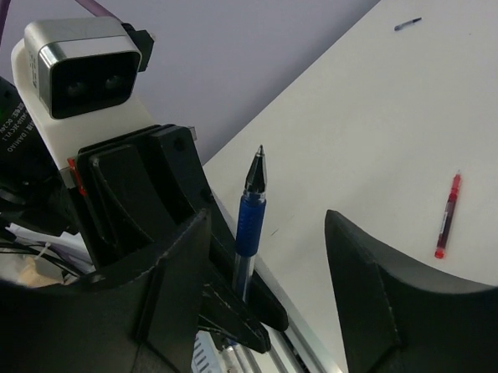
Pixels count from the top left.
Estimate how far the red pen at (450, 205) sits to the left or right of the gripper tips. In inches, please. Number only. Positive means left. -9
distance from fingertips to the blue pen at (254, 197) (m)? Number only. 0.03
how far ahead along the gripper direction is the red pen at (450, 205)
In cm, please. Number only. 15
